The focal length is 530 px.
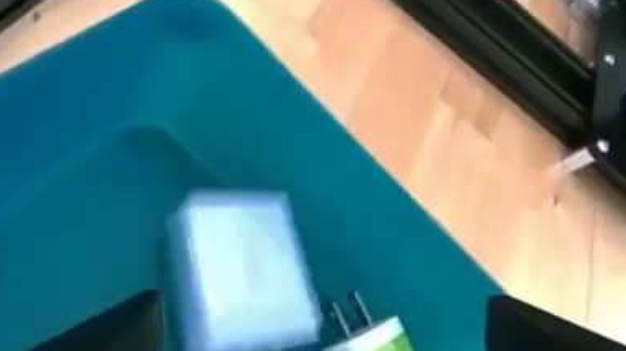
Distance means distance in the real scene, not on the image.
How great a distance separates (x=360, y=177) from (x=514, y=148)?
20.6cm

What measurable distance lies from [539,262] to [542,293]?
2.0 cm

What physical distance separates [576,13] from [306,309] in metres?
0.431

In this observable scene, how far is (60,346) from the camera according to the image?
0.240 ft

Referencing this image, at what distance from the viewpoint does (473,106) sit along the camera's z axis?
36.2 cm

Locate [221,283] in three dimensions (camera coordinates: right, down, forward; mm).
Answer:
(-32, 38, 180)

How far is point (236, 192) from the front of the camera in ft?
0.749

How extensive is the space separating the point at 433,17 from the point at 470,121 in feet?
0.261

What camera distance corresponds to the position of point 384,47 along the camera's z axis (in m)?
0.342

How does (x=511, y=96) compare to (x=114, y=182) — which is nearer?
(x=114, y=182)

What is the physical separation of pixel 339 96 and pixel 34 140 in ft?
0.563

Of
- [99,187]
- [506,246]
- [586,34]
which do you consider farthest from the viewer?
[586,34]

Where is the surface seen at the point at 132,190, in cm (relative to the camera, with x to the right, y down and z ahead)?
(-7.3, 0.6, 20.8)

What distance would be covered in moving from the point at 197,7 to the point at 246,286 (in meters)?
0.098

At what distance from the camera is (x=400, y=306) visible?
0.700 ft

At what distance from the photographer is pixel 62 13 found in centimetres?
23.0

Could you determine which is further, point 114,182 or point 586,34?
point 586,34

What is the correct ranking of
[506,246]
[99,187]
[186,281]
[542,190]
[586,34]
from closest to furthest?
[186,281] < [99,187] < [506,246] < [542,190] < [586,34]

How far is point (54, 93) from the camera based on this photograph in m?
0.156

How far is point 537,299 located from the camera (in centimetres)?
30.4

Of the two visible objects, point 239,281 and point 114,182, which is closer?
point 239,281

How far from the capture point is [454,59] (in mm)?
376

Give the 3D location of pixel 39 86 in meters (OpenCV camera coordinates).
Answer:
(-0.079, -0.025, 0.148)
